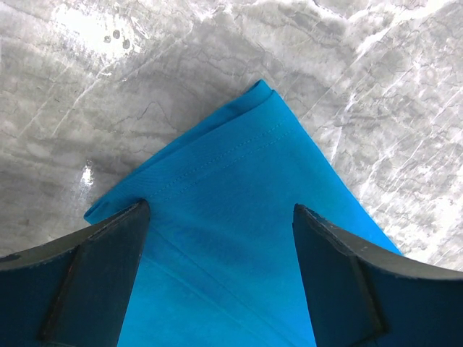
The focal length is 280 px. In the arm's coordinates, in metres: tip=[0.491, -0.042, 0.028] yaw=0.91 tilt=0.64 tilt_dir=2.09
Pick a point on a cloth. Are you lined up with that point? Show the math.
Cloth: pixel (219, 283)
Going straight down, the gripper lands at: (214, 201)
Offset right in the image ≈ 0.003 m
Offset up in the image ≈ -0.057 m
Image right, in the arm's axes = (cos(yaw), sin(yaw)) = (cos(0.91), sin(0.91)) = (0.614, 0.790)
Image up, in the arm's axes = (-sin(yaw), cos(yaw)) = (-0.790, 0.614)
Move = offset right × image right + offset up × image up = 0.003 × (0.614, 0.790) + (-0.057) × (-0.790, 0.614) = (0.047, -0.033) m
Target = tip + move = (0.491, -0.042) + (0.047, -0.033) = (0.538, -0.075) m
Length of the move = √(0.047² + (-0.033)²) = 0.057 m
Lined up (within 0.02 m)? 0.057 ≥ 0.02, so no
